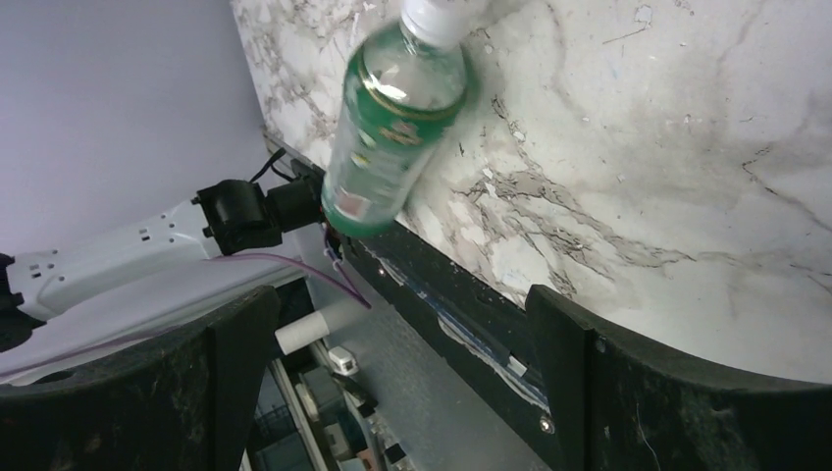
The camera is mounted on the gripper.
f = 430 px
Would the gripper miss the green-labelled bottle by more than 5cm if it went straight ahead?
A) No B) Yes
A

Horizontally in the frame, is the hand to the right or left of the white cap at <438, 22>?
A) right B) left
B

